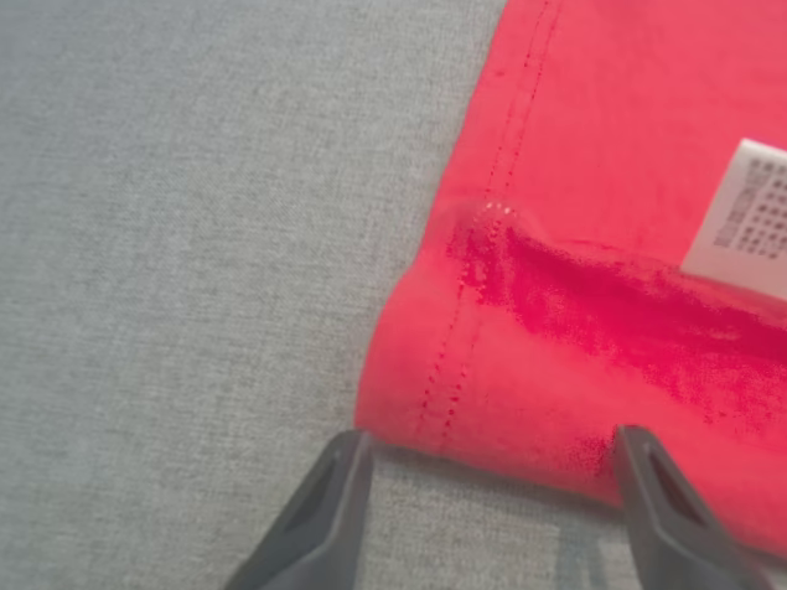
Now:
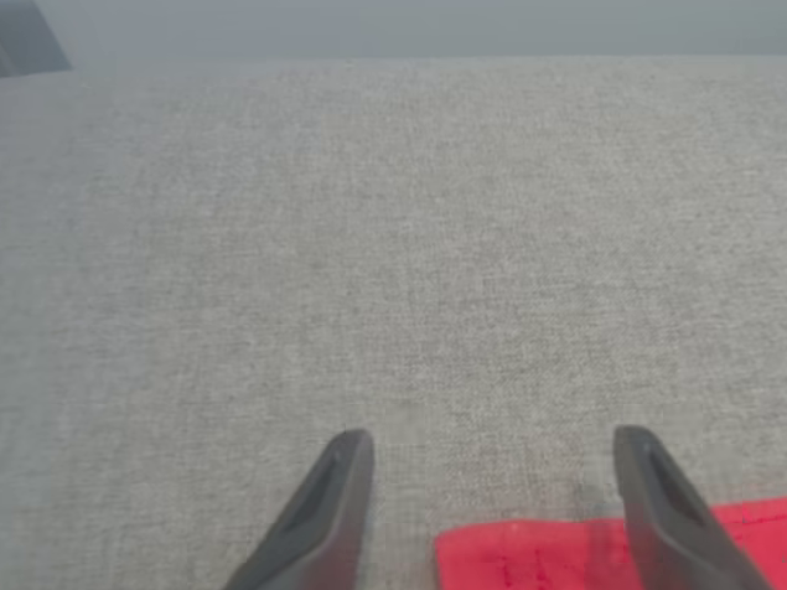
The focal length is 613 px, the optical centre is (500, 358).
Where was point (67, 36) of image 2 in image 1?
out of view
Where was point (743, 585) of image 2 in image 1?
on the gripper
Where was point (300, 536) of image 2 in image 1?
on the gripper
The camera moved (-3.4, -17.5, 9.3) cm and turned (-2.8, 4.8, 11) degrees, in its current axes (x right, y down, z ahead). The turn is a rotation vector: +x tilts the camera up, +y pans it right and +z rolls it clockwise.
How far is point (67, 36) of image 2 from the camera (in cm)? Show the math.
Match in image 1: out of view, so can't triangulate
Depth by eye: about 39.5 cm
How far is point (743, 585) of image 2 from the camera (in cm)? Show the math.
Match in image 1: it moves with the camera, so can't triangulate
Depth by eye: about 7.2 cm
